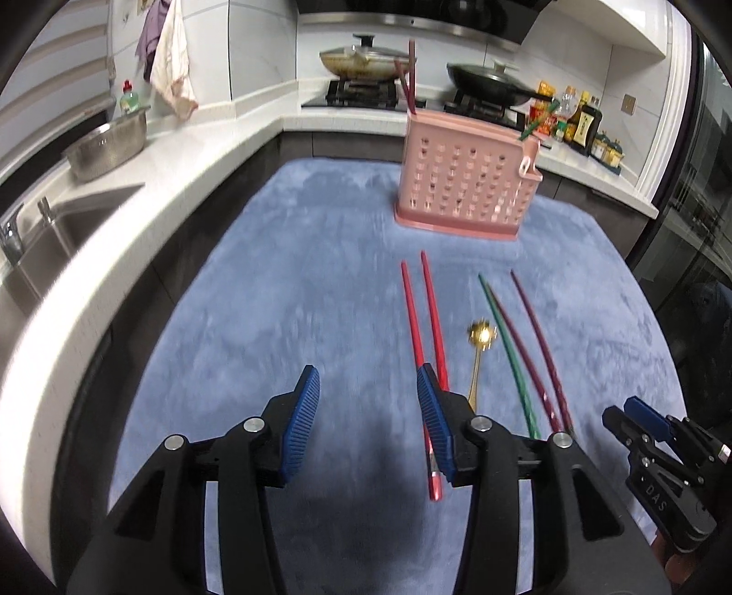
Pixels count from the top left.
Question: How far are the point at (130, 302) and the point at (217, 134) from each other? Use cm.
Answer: about 44.0 cm

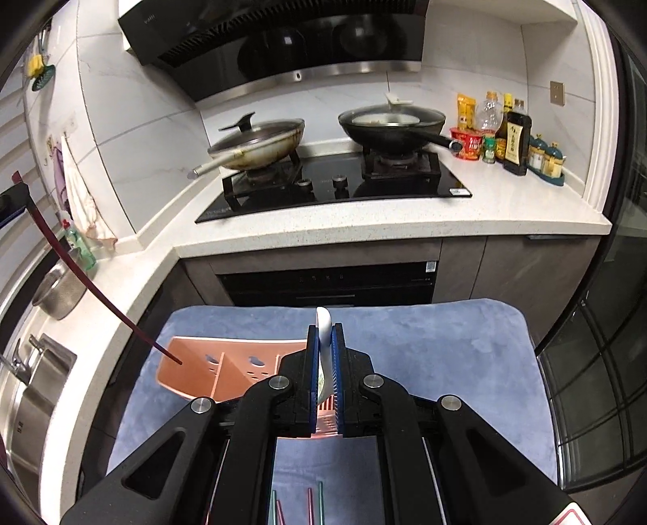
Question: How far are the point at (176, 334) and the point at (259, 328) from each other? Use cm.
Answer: about 18.8 cm

